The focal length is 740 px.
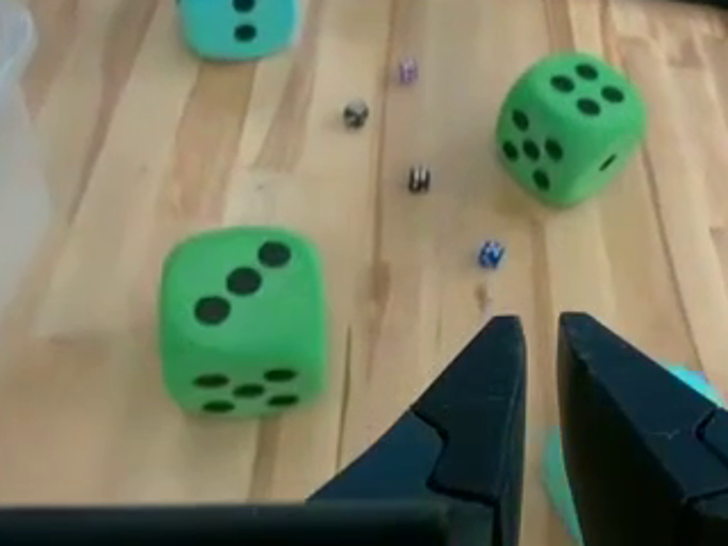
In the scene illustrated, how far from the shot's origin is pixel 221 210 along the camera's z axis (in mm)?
506

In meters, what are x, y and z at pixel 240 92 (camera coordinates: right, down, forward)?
(-0.090, -0.135, 0.568)

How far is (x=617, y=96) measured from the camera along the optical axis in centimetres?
48.8

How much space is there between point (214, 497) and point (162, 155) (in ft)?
0.780

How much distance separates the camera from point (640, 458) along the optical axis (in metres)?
0.067

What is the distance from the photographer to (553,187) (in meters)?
0.511

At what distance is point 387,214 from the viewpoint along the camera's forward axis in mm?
514

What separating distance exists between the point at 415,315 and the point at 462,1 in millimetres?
333

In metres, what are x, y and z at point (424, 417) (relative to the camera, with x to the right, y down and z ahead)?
(0.006, 0.014, 0.075)

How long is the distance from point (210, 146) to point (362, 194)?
111mm

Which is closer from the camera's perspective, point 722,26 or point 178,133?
point 178,133

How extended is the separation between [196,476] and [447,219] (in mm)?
228

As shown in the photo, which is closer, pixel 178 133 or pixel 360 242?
pixel 360 242

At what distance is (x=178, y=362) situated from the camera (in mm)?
376

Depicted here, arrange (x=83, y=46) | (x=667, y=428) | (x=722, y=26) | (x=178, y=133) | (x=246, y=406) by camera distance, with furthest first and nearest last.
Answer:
(x=722, y=26) > (x=83, y=46) > (x=178, y=133) > (x=246, y=406) > (x=667, y=428)

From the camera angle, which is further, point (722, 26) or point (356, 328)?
point (722, 26)

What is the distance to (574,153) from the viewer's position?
0.479 m

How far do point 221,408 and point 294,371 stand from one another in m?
0.053

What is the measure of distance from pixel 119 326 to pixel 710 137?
47.2 centimetres

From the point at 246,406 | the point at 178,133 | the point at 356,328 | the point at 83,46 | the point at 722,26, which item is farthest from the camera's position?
the point at 722,26

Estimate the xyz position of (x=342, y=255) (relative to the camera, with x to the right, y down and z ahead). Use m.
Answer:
(-0.012, -0.012, 0.493)

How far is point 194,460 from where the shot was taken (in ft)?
1.362

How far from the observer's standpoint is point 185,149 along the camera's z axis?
1.746ft
